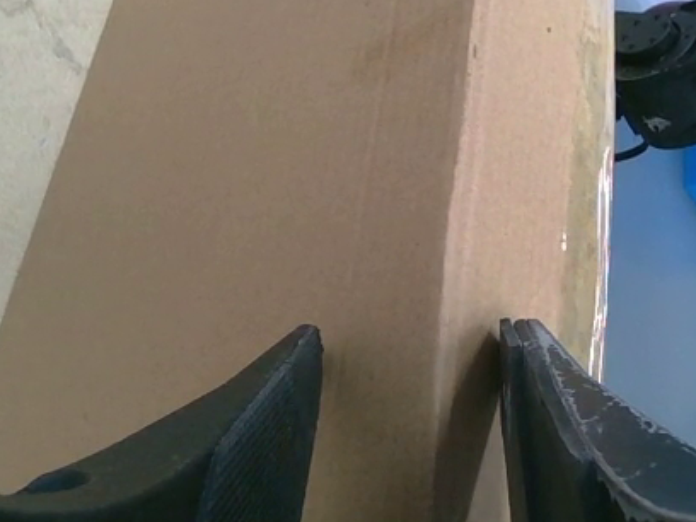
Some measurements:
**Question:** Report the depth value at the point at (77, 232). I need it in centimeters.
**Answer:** 25.2 cm from the camera.

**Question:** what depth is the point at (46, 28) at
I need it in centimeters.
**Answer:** Somewhere near 28.3 cm.

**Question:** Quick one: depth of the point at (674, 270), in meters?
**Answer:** Close to 0.712 m.

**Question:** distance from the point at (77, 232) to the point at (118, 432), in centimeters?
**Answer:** Roughly 7.7 cm.

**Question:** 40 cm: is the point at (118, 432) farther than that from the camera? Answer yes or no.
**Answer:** No.

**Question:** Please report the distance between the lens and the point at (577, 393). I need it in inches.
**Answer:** Estimated at 4.0 in.

